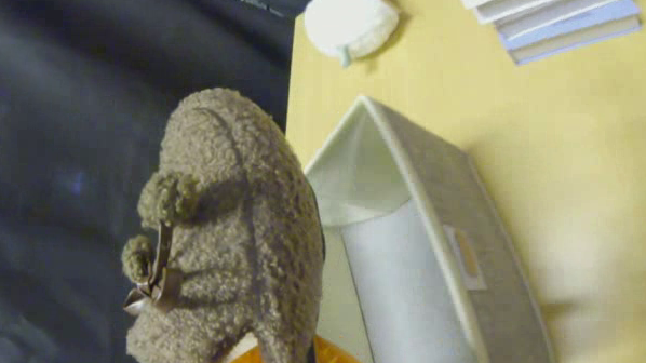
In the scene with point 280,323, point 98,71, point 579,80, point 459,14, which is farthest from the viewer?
point 98,71

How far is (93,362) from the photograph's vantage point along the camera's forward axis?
40.5cm

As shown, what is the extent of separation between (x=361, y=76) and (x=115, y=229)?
0.472 metres

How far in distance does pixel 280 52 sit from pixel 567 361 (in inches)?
34.21

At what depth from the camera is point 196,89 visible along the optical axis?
0.640 metres

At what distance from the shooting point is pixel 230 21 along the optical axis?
0.726 metres

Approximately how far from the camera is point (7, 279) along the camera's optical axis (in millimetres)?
343

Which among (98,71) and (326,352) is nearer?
(326,352)

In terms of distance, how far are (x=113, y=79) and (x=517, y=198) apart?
628 mm

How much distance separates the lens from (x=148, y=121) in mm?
559

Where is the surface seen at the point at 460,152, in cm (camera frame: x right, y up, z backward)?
(13.6, 3.4, -33.1)

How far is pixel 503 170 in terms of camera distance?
31.8 centimetres

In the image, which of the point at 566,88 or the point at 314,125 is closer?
the point at 566,88

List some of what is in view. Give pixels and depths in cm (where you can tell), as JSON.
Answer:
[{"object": "fuzzy slipper-style shoe", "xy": [233, 236]}, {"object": "smooth yellow table", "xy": [622, 180]}, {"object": "storage box", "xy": [460, 255], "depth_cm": 17.4}]

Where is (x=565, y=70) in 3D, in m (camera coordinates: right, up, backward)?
(0.247, 0.132, -0.280)

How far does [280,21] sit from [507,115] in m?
0.685

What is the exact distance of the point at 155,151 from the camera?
0.558 metres

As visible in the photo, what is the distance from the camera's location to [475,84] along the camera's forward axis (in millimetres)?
363
